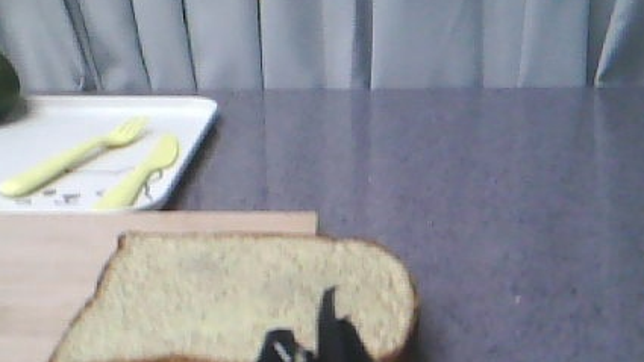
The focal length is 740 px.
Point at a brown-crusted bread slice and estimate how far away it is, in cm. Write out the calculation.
Location: (173, 324)
Edges: (72, 323), (416, 310)
Span in pixels = sqrt((416 - 72)^2 + (323 - 310)^2) = 344 px
True span ≈ 14.0 cm
Depth = focal length * true span / span in pixels = 740 * 14.0 / 344 = 30.1 cm
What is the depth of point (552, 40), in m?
0.73
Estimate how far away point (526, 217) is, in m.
0.47
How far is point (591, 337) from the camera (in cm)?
34.4
